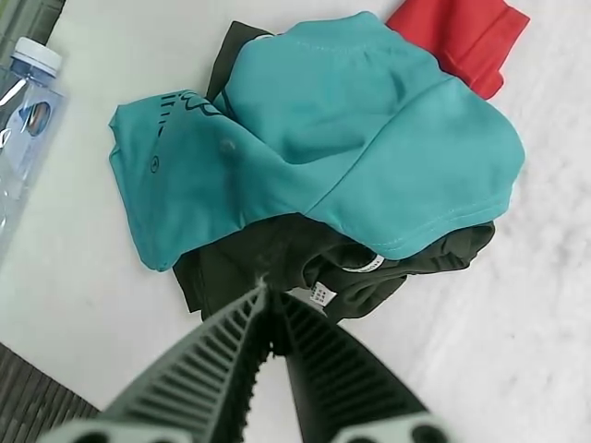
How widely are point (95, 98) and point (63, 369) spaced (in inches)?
8.86

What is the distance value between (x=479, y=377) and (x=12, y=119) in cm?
40.2

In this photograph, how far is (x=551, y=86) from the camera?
0.267m

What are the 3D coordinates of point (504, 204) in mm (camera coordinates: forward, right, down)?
(246, 122, -10)

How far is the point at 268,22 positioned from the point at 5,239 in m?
0.286

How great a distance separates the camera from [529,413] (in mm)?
256

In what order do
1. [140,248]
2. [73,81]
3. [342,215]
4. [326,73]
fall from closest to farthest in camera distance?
[342,215] < [326,73] < [140,248] < [73,81]

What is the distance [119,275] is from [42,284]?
7.4 cm

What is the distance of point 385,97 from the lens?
238 mm

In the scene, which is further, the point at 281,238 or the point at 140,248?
the point at 140,248

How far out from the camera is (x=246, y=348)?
99 mm

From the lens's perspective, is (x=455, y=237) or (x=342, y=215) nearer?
(x=342, y=215)

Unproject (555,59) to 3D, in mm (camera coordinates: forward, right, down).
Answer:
(268, 166, -104)

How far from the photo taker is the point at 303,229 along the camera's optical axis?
0.247 metres

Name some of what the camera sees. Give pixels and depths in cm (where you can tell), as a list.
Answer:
- plastic water bottle (23, 102)
- dark shirt (305, 258): 25.1 cm
- red shirt (461, 36): 26.3 cm
- teal shirt (352, 138): 21.9 cm

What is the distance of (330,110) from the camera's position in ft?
0.790

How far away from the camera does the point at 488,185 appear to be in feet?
0.766

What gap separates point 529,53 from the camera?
27.2 cm
